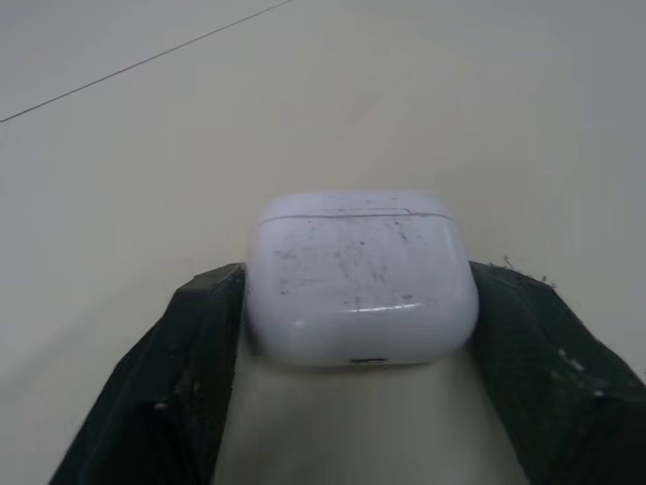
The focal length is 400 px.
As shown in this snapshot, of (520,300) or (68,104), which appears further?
(68,104)

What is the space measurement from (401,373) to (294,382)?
0.025 m

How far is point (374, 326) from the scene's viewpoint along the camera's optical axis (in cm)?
7.7

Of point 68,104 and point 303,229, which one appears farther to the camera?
point 68,104

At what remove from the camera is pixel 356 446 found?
8.4 cm

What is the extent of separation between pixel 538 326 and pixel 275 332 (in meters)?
0.048

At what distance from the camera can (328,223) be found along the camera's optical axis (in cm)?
9.0

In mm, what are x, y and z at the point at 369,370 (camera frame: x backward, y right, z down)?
(-92, 11, 29)

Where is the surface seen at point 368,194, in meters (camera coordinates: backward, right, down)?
(-0.095, 0.011, -0.012)

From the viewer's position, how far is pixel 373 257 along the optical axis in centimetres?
8.5

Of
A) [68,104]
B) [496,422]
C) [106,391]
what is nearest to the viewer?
[106,391]

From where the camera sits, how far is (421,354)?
0.080 metres

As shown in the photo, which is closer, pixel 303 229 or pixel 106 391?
pixel 106 391

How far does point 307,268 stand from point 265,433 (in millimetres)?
37

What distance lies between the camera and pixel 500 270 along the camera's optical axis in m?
0.086

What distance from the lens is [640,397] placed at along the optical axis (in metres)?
0.057

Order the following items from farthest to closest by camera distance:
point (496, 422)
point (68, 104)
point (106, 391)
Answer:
point (68, 104)
point (496, 422)
point (106, 391)

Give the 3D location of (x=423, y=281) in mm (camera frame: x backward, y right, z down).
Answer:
(-82, 21, 8)

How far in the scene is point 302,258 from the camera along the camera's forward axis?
8.5 cm

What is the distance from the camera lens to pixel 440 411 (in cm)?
8.8

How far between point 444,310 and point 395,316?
11mm

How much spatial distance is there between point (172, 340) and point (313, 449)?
0.041 m

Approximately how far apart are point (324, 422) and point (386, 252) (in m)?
0.040
